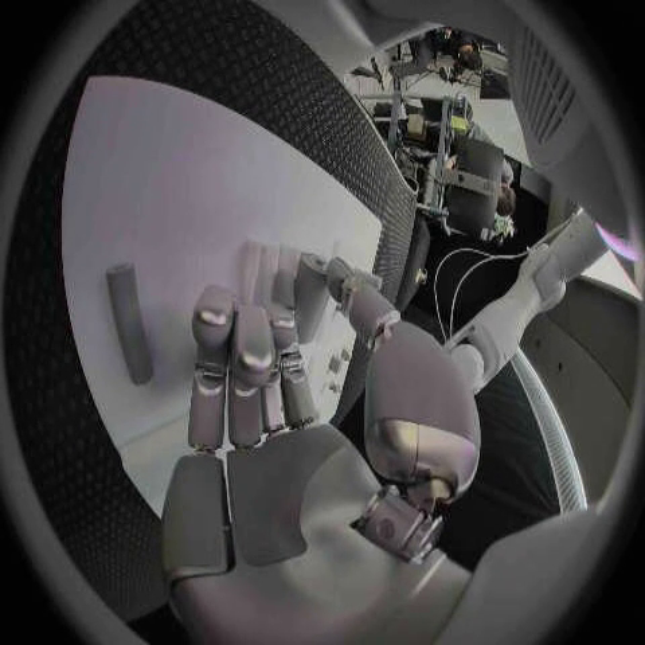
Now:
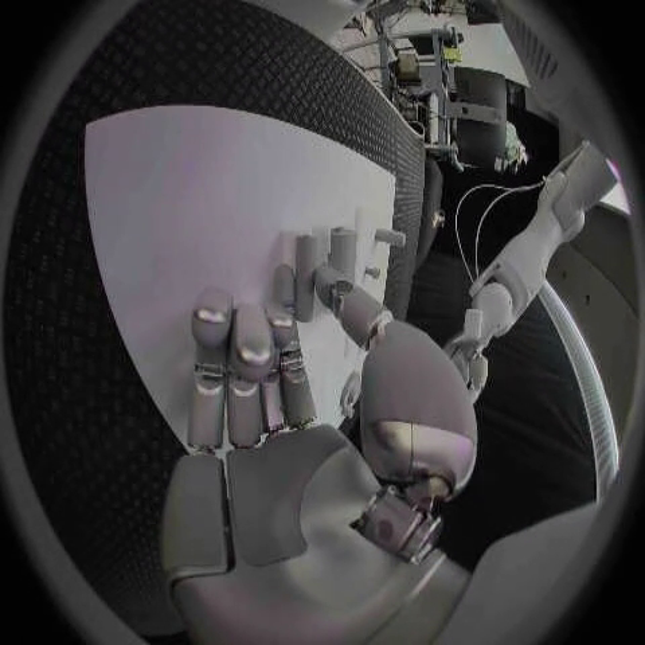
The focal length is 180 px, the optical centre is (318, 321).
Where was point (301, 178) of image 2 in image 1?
[282, 195]
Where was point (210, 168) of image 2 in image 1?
[189, 157]
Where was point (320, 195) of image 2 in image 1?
[299, 218]
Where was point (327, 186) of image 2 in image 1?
[308, 211]
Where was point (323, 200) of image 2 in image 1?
[301, 225]
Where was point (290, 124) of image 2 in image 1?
[280, 138]
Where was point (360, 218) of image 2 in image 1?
[339, 254]
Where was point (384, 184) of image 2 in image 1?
[370, 228]
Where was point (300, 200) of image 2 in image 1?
[276, 217]
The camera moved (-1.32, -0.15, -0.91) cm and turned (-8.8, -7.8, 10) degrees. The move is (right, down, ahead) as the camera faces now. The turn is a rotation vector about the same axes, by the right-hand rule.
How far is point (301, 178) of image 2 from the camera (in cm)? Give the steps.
In image 1: (282, 195)
Lens distortion: too large to triangulate
Estimated depth ~ 12.5 cm
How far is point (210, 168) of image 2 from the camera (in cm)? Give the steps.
In image 1: (189, 157)
Lens distortion: too large to triangulate
Estimated depth ~ 7.4 cm
